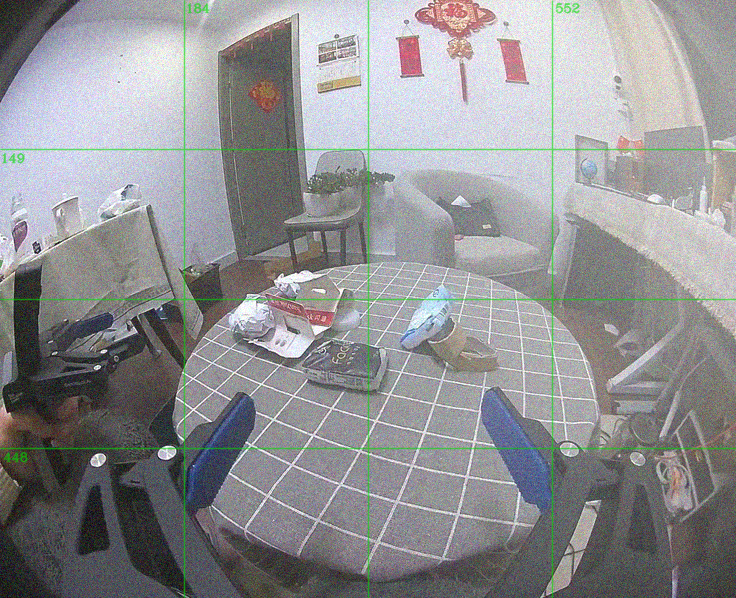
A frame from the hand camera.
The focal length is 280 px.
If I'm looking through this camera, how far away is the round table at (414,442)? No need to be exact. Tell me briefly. I'd estimate 20 cm.
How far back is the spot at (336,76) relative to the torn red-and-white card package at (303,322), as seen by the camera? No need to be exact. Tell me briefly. Just about 108 cm.
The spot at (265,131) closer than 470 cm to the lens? Yes.
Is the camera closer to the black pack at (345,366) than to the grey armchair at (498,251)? Yes.
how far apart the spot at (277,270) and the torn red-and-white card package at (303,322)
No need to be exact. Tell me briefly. That's roughly 167 cm.
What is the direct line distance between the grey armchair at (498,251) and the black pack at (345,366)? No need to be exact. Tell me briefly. approx 104 cm
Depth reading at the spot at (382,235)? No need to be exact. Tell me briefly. The camera is 186 cm from the spot at (382,235).
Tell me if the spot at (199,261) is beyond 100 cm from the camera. Yes.
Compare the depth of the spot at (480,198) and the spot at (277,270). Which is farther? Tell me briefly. The spot at (277,270) is more distant.
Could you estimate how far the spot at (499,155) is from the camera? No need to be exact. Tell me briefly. It's 133 cm away.
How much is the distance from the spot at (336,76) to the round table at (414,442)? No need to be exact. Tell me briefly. About 204 cm apart.
